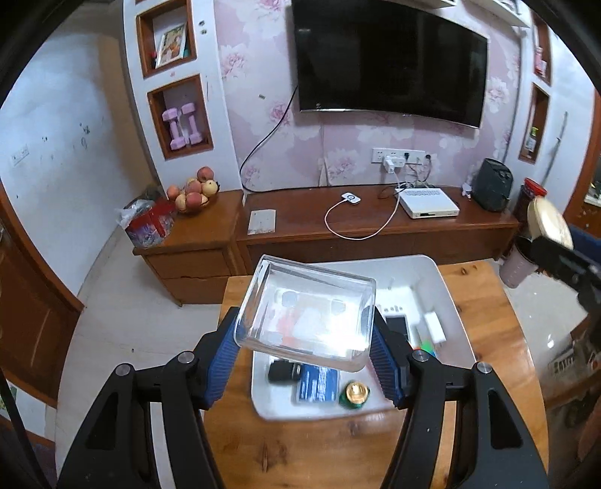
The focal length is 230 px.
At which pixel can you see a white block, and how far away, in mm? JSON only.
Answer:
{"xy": [435, 326], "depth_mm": 313}

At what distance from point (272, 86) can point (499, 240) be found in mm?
1588

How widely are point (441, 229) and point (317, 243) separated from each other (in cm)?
62.4

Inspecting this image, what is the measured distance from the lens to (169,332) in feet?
3.42

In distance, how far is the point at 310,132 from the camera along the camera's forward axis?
102.9cm

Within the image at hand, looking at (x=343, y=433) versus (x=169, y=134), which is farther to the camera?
(x=169, y=134)

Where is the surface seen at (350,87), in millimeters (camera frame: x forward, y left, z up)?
(823, -217, 726)

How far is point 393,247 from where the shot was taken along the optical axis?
1.06 meters

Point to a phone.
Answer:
(398, 325)

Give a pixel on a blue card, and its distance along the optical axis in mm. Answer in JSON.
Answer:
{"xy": [319, 384], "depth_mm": 281}

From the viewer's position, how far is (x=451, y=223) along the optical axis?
3.236ft

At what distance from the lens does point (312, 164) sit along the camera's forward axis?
3.802 ft

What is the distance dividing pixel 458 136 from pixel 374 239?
860mm

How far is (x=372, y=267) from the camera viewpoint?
0.38 meters

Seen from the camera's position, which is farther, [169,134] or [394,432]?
[169,134]

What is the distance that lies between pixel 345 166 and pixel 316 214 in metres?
0.34

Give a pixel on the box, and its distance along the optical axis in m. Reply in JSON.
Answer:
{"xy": [306, 310], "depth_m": 0.098}

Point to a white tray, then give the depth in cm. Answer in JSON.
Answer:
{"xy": [449, 301], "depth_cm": 30.7}

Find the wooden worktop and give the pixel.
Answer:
[500,339]

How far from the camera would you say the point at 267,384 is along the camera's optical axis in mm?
299

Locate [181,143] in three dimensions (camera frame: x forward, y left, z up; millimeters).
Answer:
(936, 590, 533)

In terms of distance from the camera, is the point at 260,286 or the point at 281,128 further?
the point at 281,128

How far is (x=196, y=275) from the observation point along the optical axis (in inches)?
38.15
